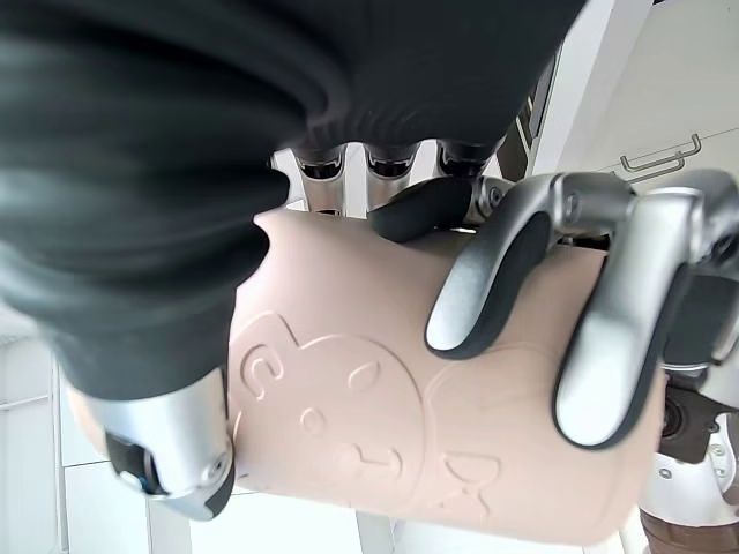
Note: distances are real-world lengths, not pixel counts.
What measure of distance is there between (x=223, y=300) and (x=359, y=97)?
43 millimetres

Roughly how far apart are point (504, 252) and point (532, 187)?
0.019 m

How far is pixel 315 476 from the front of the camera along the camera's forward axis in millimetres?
116

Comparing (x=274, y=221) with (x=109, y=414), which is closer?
(x=109, y=414)

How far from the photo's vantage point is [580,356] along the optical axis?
3.71 inches

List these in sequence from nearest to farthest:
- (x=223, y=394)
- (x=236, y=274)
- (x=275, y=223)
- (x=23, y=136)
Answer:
1. (x=23, y=136)
2. (x=236, y=274)
3. (x=223, y=394)
4. (x=275, y=223)

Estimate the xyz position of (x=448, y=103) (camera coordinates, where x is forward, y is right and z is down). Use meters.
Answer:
(0.072, 0.019, -0.038)

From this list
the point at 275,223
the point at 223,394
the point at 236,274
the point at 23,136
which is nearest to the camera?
the point at 23,136

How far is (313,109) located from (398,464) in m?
0.097

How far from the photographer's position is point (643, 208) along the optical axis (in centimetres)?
9.6

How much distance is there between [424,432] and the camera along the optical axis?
0.106m

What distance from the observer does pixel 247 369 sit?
111 millimetres

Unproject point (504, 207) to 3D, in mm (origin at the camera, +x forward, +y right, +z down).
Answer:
(96, 41, -23)

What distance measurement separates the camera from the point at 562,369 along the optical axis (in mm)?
103

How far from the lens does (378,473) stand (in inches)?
4.35

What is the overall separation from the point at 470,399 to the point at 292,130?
3.31 inches

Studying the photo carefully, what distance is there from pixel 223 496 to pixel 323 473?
0.030 m

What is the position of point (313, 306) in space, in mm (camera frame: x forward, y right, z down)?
(108, -11, 3)

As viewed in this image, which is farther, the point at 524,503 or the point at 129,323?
the point at 524,503

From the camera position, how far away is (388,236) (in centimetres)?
11.4

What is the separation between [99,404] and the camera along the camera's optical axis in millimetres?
71

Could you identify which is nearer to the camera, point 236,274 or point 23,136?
point 23,136
